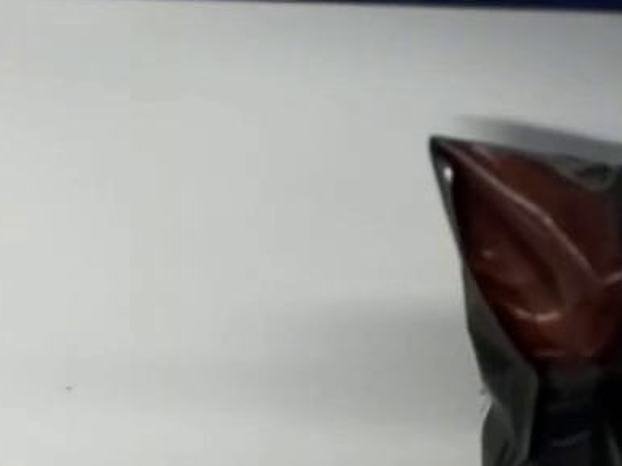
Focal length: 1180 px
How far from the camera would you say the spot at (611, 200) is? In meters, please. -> roughly 0.17 m
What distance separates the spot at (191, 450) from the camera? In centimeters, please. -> roughly 26 cm
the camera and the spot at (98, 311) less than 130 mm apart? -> no
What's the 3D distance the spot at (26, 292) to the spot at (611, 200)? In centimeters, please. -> roughly 12 cm
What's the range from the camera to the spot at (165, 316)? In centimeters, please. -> roughly 24 cm
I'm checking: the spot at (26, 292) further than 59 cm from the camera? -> no
